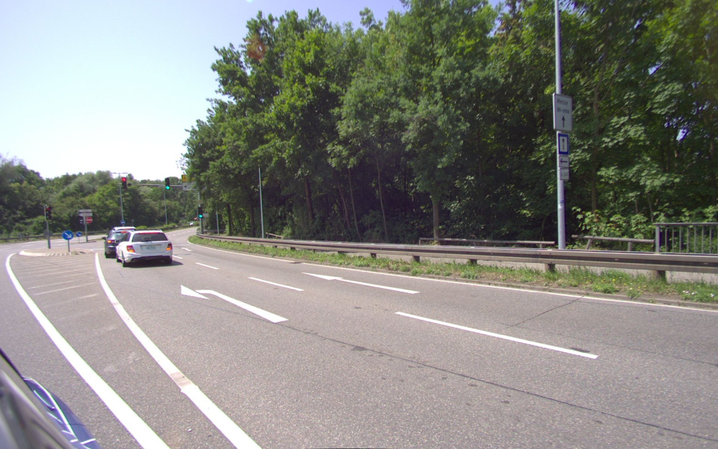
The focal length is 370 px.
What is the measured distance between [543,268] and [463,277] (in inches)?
85.6

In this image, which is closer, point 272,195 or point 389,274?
point 389,274

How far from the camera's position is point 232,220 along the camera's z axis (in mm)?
43248

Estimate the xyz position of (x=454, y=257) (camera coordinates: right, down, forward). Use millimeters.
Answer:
(2744, 911, 10174)

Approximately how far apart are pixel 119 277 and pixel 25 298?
11.5 feet

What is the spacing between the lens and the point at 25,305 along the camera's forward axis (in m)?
7.63

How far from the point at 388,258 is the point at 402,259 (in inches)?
27.8

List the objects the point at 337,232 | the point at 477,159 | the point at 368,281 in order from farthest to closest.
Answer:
the point at 337,232
the point at 477,159
the point at 368,281

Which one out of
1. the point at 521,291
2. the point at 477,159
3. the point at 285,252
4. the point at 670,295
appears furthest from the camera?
the point at 285,252

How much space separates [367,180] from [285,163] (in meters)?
4.64

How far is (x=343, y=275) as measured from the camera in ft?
36.2

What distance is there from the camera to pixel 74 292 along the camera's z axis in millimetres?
9038

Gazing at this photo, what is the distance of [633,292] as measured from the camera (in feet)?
22.5

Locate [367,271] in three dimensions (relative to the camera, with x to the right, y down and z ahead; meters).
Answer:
(0.47, 1.50, 12.05)

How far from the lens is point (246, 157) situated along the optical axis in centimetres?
2281

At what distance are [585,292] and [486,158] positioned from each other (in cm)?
935

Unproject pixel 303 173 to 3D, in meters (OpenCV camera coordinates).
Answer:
(-2.60, -2.51, 19.53)

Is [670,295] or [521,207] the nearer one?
[670,295]

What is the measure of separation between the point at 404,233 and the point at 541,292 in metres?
10.7

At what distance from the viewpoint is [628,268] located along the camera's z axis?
7.32 metres

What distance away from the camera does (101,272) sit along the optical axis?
44.4ft

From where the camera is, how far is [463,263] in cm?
1191

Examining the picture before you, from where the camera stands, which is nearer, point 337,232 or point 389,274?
point 389,274
